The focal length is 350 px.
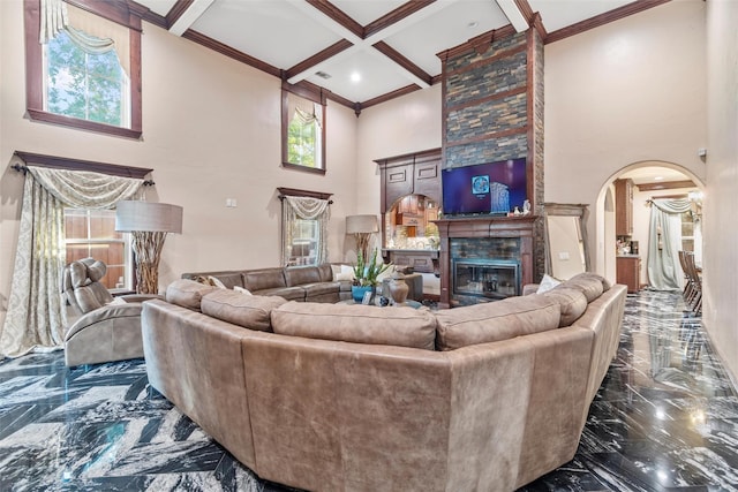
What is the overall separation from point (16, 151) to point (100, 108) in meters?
1.04

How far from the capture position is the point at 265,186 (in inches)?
238

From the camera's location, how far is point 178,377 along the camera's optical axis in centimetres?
212

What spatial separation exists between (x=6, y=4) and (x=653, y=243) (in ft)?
37.9

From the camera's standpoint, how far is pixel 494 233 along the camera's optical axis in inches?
207

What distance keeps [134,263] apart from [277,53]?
3875 millimetres

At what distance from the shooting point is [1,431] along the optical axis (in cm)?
209

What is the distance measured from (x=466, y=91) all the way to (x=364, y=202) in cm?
301

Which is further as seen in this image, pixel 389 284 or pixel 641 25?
pixel 641 25

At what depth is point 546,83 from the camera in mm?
5336

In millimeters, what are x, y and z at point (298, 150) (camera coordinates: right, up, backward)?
(-1372, 1852, -6695)

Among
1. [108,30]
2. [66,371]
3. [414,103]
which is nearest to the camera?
[66,371]

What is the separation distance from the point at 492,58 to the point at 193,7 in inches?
168

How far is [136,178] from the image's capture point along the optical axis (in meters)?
4.49

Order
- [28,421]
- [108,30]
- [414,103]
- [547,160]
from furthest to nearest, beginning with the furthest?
[414,103] → [547,160] → [108,30] → [28,421]

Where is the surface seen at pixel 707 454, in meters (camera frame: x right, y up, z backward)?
(1.79, -1.10, -1.83)

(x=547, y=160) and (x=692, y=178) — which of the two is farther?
(x=547, y=160)

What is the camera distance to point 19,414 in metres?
2.30

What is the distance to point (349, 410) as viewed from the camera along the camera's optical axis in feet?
4.41

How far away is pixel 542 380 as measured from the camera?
1.48 m

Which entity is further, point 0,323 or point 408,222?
point 408,222

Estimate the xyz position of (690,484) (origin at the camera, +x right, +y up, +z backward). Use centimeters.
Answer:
(149, -111, -161)

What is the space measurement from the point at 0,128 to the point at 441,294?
5.93 meters
